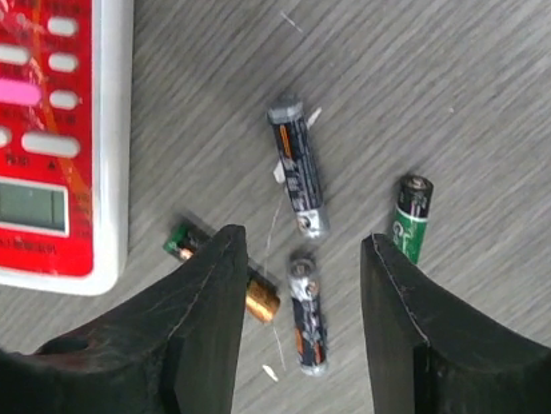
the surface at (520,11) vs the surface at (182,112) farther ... The surface at (182,112)
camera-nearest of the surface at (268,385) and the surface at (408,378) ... The surface at (408,378)
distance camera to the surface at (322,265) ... 19 centimetres
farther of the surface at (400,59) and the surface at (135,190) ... The surface at (135,190)
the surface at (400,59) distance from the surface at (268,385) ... 13 centimetres
